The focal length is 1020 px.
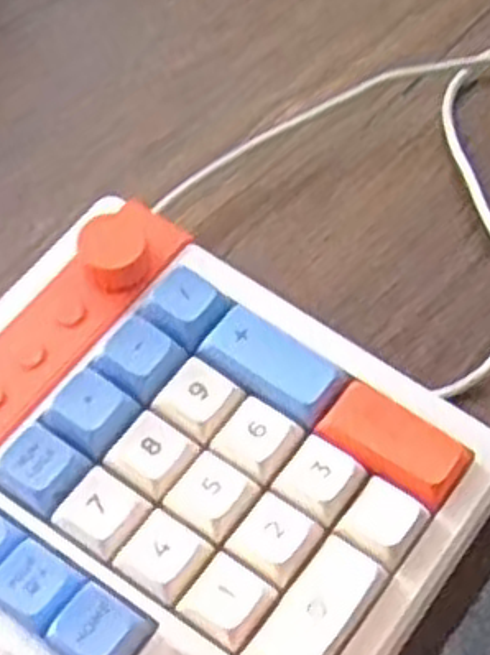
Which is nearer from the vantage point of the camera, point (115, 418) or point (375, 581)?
point (375, 581)

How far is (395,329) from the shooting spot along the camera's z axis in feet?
0.99

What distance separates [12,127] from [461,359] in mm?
179

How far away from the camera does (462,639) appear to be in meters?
0.98

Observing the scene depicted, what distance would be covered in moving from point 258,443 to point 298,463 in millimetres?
11

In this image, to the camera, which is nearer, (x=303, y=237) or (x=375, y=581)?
(x=375, y=581)

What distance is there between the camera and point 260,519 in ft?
0.80

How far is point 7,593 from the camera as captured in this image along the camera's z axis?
232 millimetres

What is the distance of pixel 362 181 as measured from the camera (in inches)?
13.40

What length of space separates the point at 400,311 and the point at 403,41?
0.12 metres

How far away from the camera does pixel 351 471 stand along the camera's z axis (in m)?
0.25

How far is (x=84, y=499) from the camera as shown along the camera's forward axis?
24.6 centimetres

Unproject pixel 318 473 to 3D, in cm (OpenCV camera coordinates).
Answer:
(1.8, 3.6, 24.6)

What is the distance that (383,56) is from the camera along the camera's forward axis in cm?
37.4

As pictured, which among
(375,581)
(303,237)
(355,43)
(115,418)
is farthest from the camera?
(355,43)

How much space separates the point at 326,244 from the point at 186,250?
57 mm

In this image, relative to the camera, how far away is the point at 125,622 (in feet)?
0.74

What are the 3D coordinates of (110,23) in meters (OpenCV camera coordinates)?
(-0.049, -0.112, 0.402)

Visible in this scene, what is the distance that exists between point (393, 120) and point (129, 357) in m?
0.14

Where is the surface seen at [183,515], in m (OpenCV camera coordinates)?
(-0.015, 0.046, 0.245)

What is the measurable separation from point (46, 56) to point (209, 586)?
0.769 ft

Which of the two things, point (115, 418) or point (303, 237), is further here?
point (303, 237)

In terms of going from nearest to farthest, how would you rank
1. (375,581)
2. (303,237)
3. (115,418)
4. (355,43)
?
(375,581), (115,418), (303,237), (355,43)
